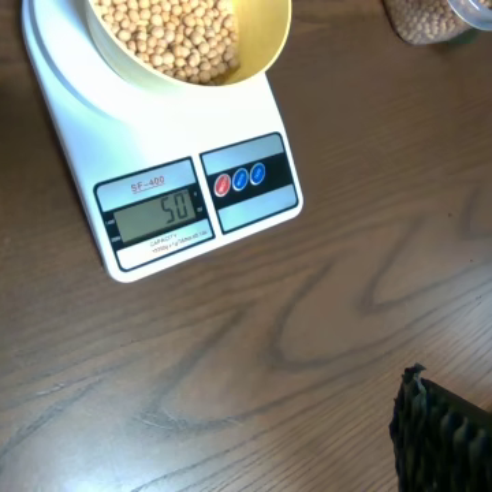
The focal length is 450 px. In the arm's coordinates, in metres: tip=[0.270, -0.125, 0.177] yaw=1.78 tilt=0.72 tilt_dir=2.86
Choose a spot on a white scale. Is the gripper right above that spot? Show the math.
White scale: at (181, 159)
Where the gripper would land: (67, 347)
Offset right in the picture ≈ 0.061 m
Offset up in the picture ≈ 0.120 m
Picture right, in the arm's axes = (cos(yaw), sin(yaw)) = (cos(1.78), sin(1.78)) = (-0.208, 0.978)
Picture up, in the arm's axes = (-sin(yaw), cos(yaw)) = (-0.978, -0.208)
Move = offset right · picture right + offset up · picture up = 0.061 · (-0.208, 0.978) + 0.120 · (-0.978, -0.208) = (-0.130, 0.035) m
Goal = tip + move = (0.270, -0.125) + (-0.130, 0.035) = (0.140, -0.090) m
Length of the move = √((-0.130)² + 0.035²) = 0.135 m
Lined up (within 0.02 m)? 0.135 ≥ 0.02, so no
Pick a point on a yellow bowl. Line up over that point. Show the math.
Yellow bowl: at (257, 32)
Where the gripper would land: (67, 347)
Offset right in the picture ≈ 0.091 m
Offset up in the picture ≈ 0.188 m
Picture right, in the arm's axes = (cos(yaw), sin(yaw)) = (cos(1.78), sin(1.78)) = (-0.208, 0.978)
Picture up, in the arm's axes = (-sin(yaw), cos(yaw)) = (-0.978, -0.208)
Move = offset right · picture right + offset up · picture up = 0.091 · (-0.208, 0.978) + 0.188 · (-0.978, -0.208) = (-0.203, 0.050) m
Goal = tip + move = (0.270, -0.125) + (-0.203, 0.050) = (0.067, -0.075) m
Length of the move = √((-0.203)² + 0.050²) = 0.209 m
Lined up to begin with (within 0.02 m)? 0.209 ≥ 0.02, so no
